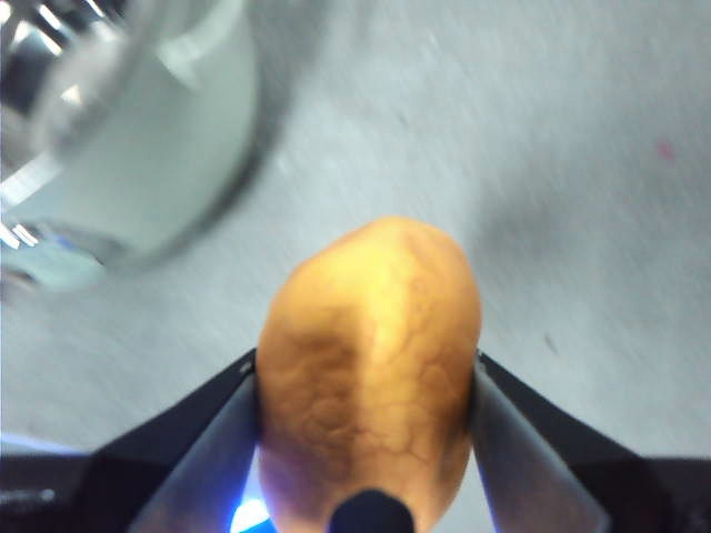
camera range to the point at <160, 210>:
28.5 centimetres
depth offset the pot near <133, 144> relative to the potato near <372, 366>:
14.5 centimetres
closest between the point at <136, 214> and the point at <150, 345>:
the point at <136, 214>
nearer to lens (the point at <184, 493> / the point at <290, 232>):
the point at <184, 493>
